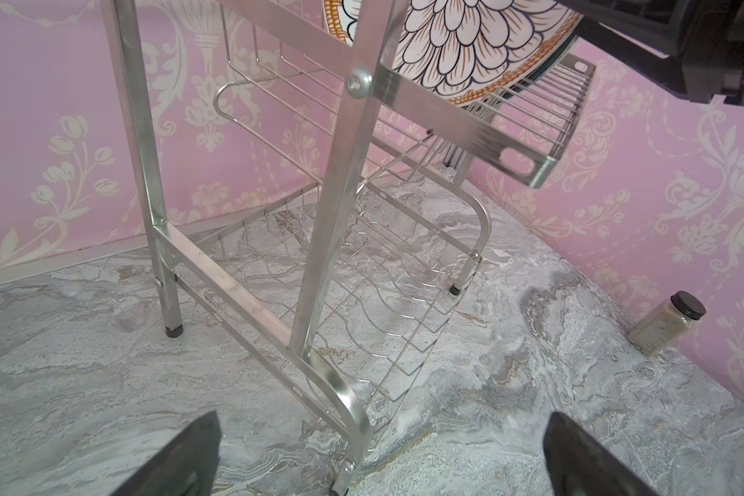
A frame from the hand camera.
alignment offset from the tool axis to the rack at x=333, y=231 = Left by 21 millimetres, up by 14 millimetres
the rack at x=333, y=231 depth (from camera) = 167 millimetres
